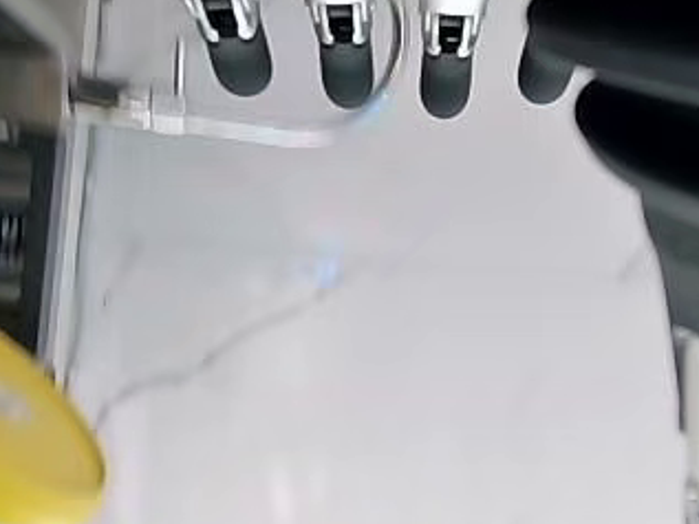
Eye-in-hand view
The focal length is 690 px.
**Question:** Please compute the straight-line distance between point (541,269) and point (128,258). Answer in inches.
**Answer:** About 19.0 inches, straight-line.

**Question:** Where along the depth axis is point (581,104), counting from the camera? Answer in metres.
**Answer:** The camera is 0.084 metres from point (581,104).

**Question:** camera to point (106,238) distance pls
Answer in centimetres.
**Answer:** 77.5 centimetres, roughly.

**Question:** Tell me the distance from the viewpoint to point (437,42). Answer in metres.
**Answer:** About 0.166 metres.

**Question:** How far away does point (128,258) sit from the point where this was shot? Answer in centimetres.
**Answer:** Looks like 78.2 centimetres.

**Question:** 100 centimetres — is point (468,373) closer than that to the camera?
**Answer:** Yep

